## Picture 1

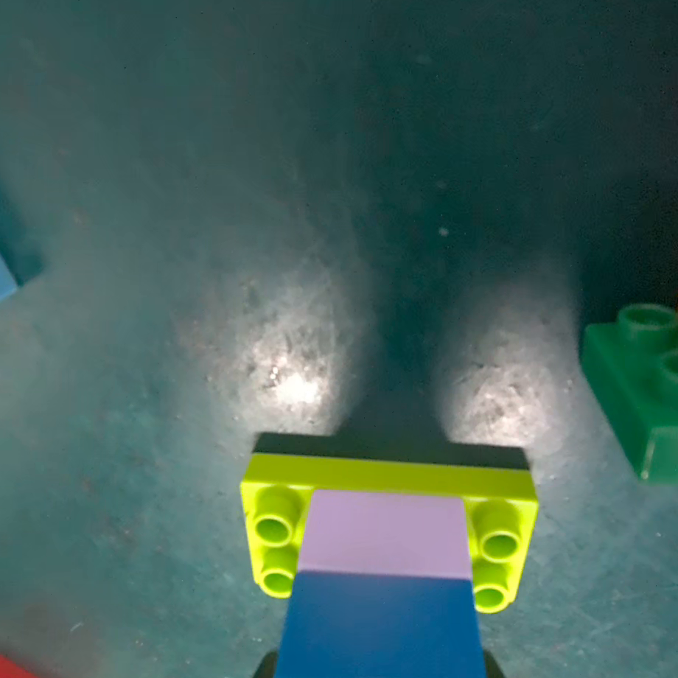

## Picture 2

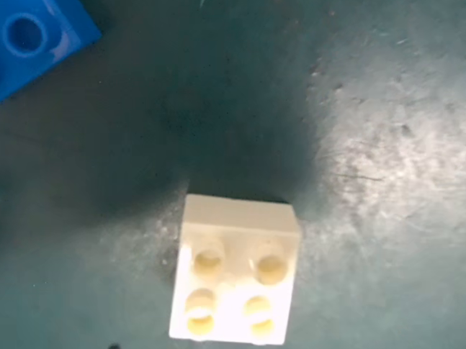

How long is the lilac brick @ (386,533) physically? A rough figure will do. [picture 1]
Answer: 3cm
